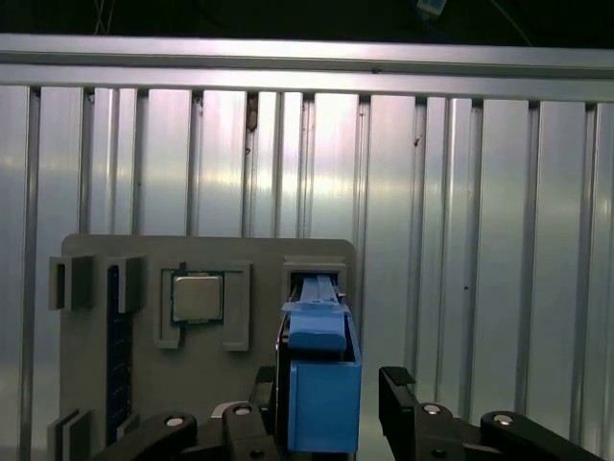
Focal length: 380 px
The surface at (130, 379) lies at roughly 266 millimeters from the camera.
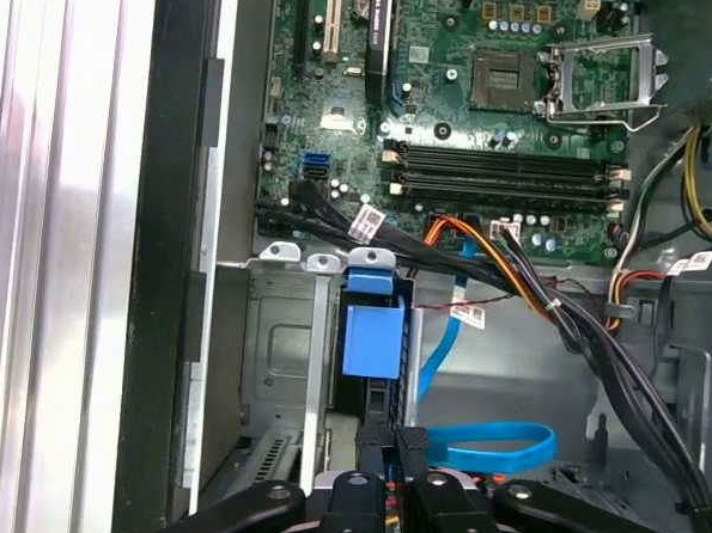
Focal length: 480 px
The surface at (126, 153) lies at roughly 344 millimeters from the camera.
